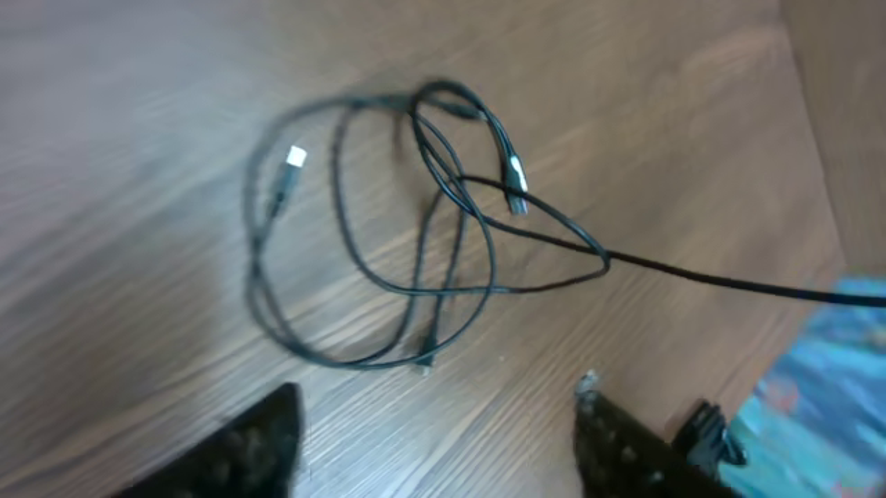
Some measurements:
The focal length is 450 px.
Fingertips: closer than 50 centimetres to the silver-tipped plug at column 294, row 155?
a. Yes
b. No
a.

